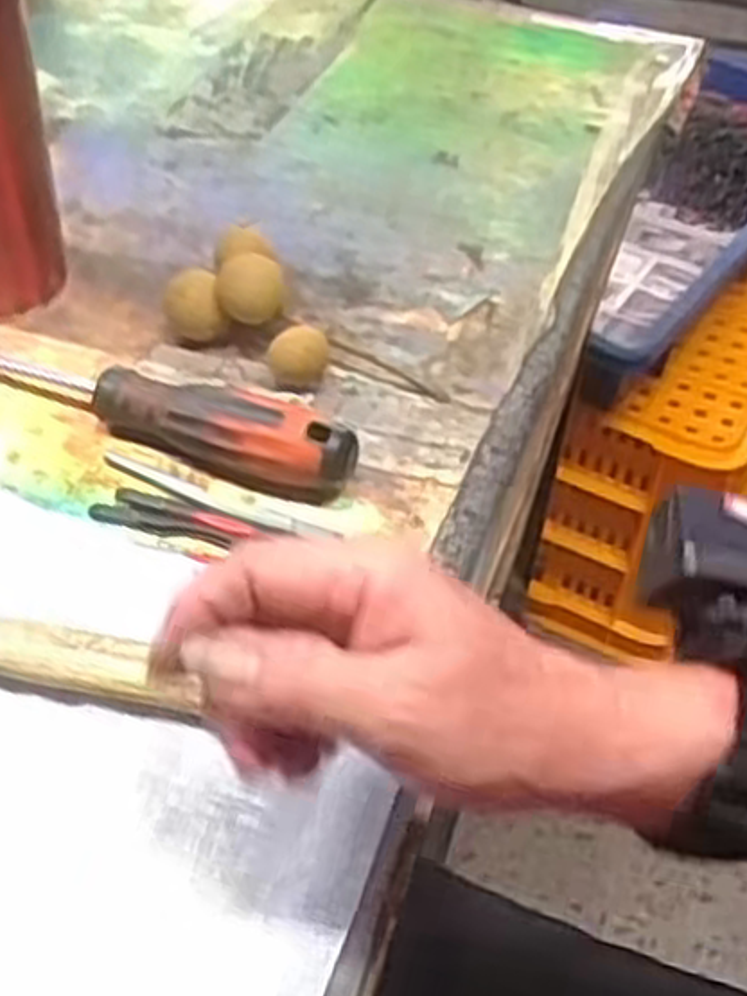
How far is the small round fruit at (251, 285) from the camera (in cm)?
53.3
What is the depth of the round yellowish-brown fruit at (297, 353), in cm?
52.7
